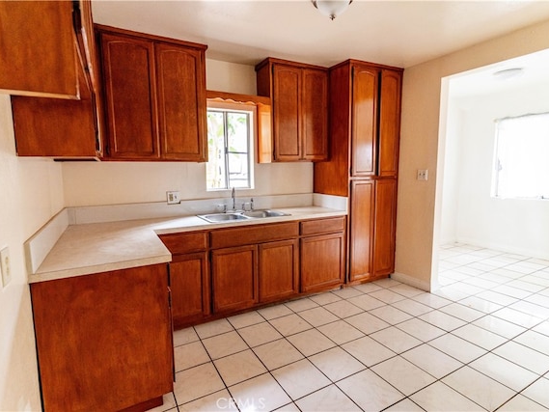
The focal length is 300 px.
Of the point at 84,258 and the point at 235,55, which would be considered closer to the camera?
the point at 84,258

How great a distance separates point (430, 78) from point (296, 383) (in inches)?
121

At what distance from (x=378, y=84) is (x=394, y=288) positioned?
88.3 inches

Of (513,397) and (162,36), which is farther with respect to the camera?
(162,36)

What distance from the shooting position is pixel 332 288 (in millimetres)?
3263

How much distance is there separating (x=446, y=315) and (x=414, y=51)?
2459 mm

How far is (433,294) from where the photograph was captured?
124 inches

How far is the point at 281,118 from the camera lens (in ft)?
10.0

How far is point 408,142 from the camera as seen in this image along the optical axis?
132 inches

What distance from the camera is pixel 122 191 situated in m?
2.64

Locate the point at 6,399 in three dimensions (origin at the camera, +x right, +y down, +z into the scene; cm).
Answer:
(-86, 62, 96)

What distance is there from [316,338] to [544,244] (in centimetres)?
401

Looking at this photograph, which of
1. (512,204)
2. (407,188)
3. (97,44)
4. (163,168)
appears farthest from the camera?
(512,204)

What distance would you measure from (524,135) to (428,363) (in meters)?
4.12

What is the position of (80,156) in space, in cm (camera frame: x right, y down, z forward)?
(-94, -24, 145)

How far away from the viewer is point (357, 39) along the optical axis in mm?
2535

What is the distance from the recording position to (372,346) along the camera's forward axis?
2214 millimetres

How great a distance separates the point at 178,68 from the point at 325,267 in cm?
233

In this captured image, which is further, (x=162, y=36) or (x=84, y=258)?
(x=162, y=36)

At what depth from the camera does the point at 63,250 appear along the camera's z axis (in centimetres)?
171

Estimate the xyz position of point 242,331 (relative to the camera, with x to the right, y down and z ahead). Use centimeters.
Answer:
(-26, 103, 246)

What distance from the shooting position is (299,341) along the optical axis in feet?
7.56

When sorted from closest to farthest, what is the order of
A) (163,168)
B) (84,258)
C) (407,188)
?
(84,258) → (163,168) → (407,188)
